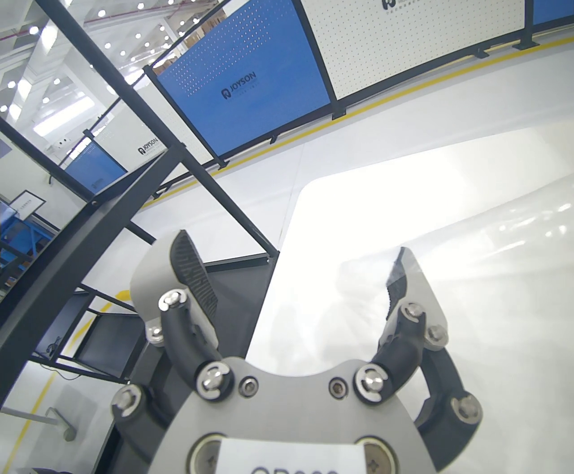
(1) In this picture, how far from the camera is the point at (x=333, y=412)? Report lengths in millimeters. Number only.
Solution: 55
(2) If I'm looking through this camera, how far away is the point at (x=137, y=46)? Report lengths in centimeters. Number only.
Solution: 340.7
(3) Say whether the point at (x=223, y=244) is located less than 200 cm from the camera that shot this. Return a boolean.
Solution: True
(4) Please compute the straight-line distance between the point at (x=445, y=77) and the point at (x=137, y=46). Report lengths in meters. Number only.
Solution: 4.785
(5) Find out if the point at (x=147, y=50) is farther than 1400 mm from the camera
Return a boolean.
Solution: True
